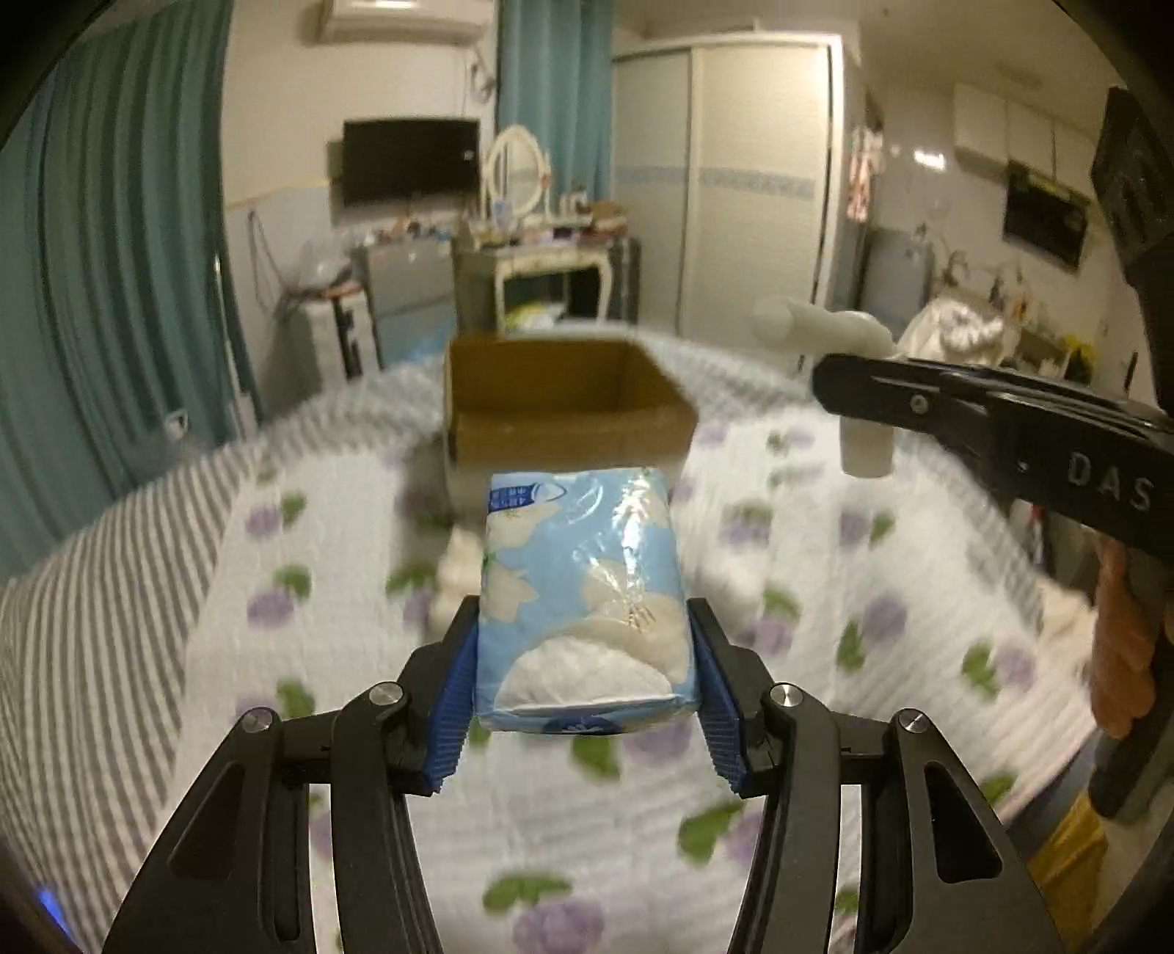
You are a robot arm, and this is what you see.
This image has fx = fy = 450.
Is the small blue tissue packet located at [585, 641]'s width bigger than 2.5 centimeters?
Yep
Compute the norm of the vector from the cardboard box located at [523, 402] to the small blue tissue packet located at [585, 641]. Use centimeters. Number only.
45.2
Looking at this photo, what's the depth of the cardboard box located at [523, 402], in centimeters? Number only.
51.9
